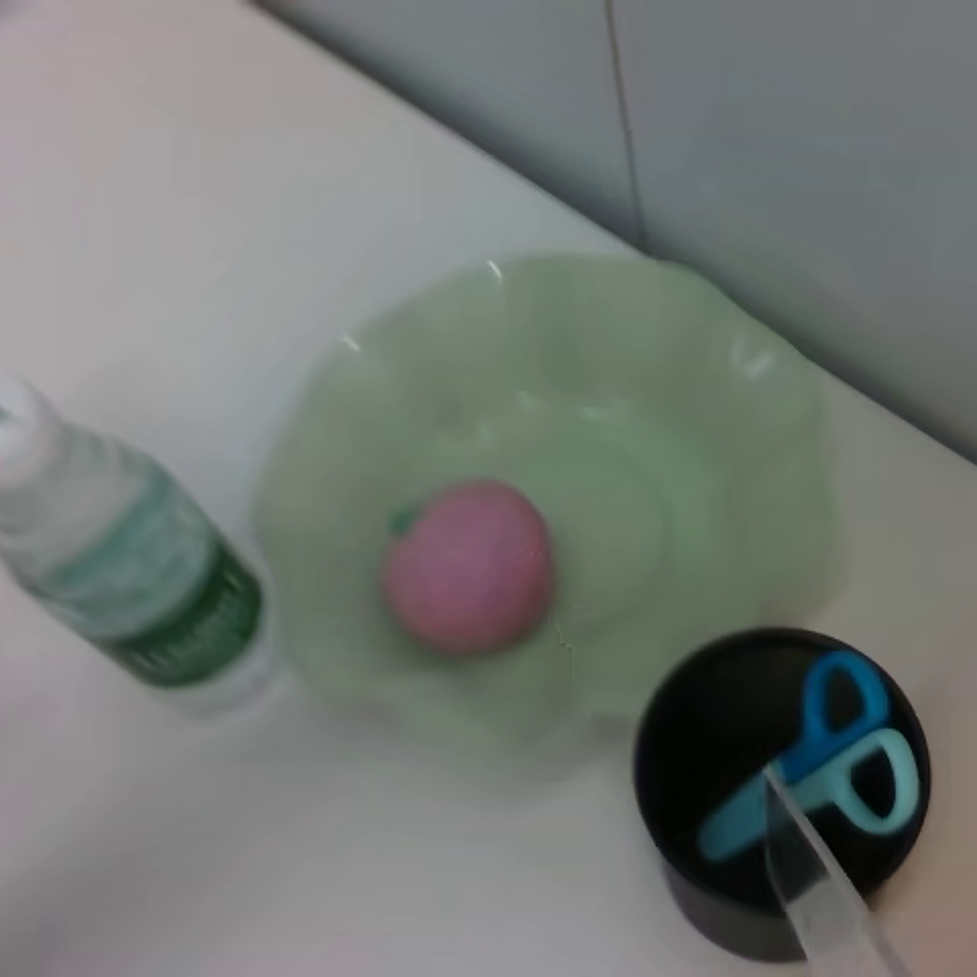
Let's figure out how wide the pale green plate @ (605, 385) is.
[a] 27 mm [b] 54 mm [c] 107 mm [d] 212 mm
d
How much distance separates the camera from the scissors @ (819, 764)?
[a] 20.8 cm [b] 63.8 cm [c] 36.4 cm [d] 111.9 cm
c
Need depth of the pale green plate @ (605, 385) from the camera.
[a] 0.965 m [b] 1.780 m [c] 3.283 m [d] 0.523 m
d
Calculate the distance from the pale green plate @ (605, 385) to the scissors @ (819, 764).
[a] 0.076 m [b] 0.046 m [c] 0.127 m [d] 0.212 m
d
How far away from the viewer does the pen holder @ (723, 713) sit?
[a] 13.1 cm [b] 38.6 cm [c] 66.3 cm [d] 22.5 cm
b
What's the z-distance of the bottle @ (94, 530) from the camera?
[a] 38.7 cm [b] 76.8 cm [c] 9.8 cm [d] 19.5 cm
a
